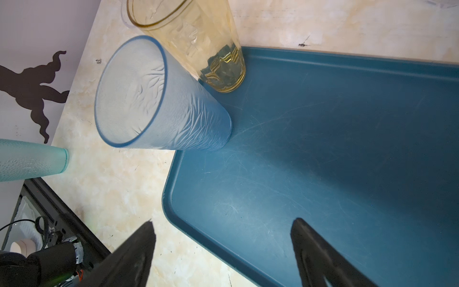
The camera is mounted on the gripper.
[INFO] Euclidean distance to the tray at <340, 152> from fingertips: 166 mm
